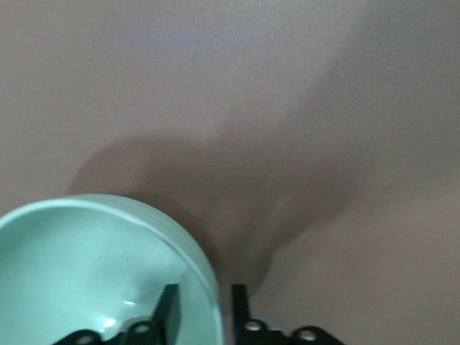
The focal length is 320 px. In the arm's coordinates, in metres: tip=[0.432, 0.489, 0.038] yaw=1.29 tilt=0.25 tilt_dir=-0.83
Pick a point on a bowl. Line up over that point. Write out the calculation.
Bowl: pixel (86, 273)
Where the gripper would land: (216, 260)
Gap right in the image ≈ -0.075 m
Gap up in the image ≈ -0.001 m
Image right, in the arm's axes = (cos(yaw), sin(yaw)) = (cos(1.29), sin(1.29)) = (0.277, 0.961)
Image up, in the arm's axes = (-sin(yaw), cos(yaw)) = (-0.961, 0.277)
Move = gap right · image right + gap up · image up = -0.075 · (0.277, 0.961) + (-0.001) · (-0.961, 0.277) = (-0.020, -0.072) m
Goal = tip + move = (0.432, 0.489) + (-0.020, -0.072) = (0.412, 0.417) m
Length of the move = √((-0.020)² + (-0.072)²) = 0.075 m
Lined up before the move (within 0.02 m)? 0.075 ≥ 0.02, so no
